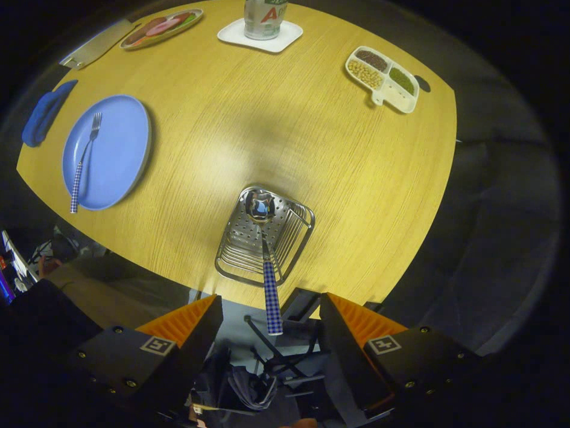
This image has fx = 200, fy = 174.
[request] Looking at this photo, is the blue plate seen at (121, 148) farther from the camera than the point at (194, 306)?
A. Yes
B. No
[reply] A
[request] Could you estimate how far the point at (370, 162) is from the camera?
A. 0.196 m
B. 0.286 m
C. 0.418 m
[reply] B
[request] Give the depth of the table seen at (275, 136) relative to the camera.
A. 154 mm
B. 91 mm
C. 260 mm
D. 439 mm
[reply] C
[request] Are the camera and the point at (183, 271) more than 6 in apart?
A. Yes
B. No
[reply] A
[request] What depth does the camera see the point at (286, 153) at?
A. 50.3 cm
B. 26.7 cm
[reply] B
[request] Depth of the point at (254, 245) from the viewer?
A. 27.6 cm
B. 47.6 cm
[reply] A
